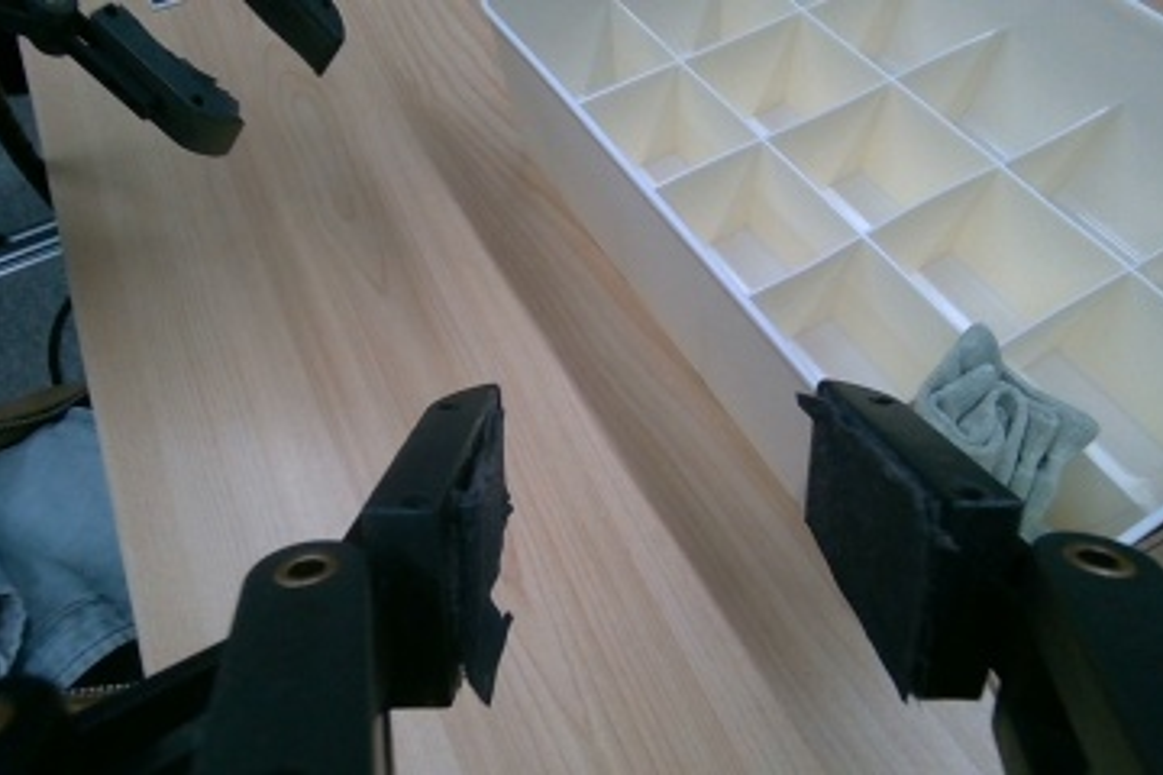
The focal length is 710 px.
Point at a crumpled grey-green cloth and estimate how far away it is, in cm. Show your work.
Position in the image: (999, 421)
Endpoints: (935, 371), (1059, 479)
Span in pixels = sqrt((1059 - 935)^2 + (479 - 371)^2) = 164 px
Real span: about 4.4 cm
Depth = focal length * real span / span in pixels = 710 * 4.4 / 164 = 19.0 cm
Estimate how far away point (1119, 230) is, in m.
0.285
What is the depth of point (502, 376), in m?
0.280
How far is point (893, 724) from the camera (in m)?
0.211
